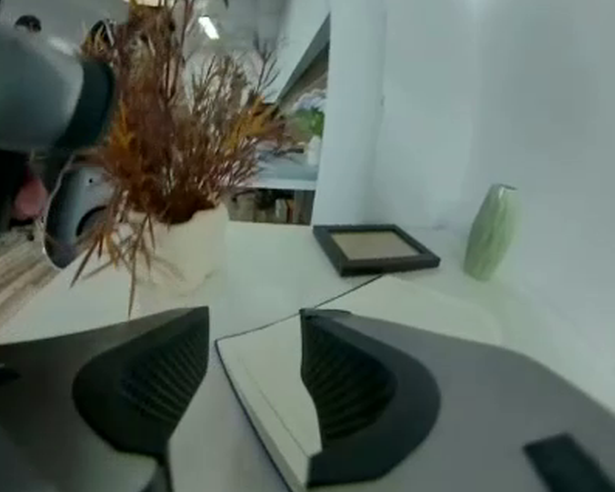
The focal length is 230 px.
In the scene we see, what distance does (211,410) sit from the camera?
131 millimetres

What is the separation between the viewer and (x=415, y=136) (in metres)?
0.36

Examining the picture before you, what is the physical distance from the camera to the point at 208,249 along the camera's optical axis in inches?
8.32

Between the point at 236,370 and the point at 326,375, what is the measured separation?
9.5 cm

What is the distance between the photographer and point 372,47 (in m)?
0.33

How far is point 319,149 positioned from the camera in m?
0.90

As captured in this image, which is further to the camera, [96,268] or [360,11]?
[360,11]

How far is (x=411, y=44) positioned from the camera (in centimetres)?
28.4

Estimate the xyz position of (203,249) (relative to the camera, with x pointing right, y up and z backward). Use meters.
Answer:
(-0.096, -0.006, -0.206)

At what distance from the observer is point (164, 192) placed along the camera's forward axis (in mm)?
155

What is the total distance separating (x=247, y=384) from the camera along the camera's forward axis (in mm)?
152

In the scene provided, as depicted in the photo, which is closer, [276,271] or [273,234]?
[276,271]

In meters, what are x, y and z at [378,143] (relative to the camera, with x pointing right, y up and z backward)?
(0.121, 0.161, -0.357)

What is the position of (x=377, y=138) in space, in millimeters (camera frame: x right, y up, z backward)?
(120, 169, -357)

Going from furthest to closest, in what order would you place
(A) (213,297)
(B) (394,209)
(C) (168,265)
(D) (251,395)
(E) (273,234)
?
1. (B) (394,209)
2. (E) (273,234)
3. (A) (213,297)
4. (C) (168,265)
5. (D) (251,395)

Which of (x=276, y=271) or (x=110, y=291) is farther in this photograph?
(x=276, y=271)

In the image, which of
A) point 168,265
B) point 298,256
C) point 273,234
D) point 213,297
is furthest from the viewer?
point 273,234

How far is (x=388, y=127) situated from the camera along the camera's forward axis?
1.136 ft

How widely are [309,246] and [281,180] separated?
54.8 cm

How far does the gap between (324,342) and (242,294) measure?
0.16 meters

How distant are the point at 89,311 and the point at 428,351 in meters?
0.25

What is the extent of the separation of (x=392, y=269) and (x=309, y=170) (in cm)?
69.4

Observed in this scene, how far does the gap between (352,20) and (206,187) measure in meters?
0.53
